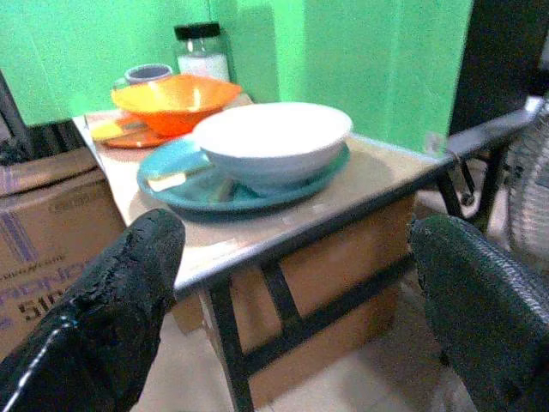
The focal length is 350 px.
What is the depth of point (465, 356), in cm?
7.5
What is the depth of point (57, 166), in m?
0.925
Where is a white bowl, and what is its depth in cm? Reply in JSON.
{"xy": [271, 146], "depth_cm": 39.6}
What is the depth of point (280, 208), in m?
0.327
